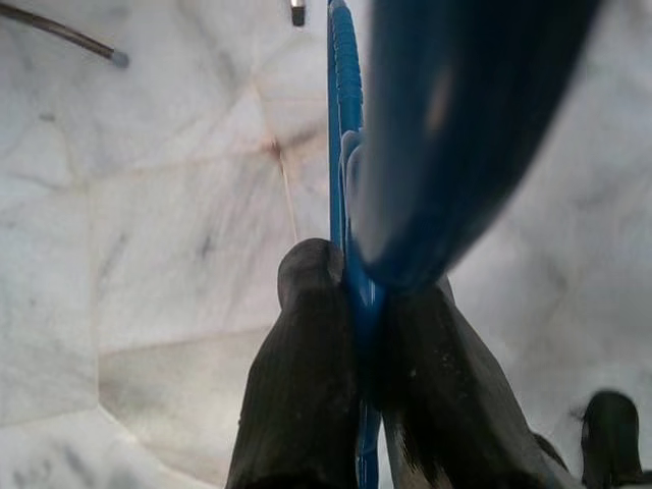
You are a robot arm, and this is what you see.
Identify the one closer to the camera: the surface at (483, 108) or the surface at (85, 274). The surface at (483, 108).
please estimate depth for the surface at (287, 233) 71.5cm.
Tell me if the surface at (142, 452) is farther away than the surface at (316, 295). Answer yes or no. Yes.
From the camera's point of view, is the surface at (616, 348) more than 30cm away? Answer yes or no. Yes.
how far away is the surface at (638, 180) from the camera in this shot 66.6cm.
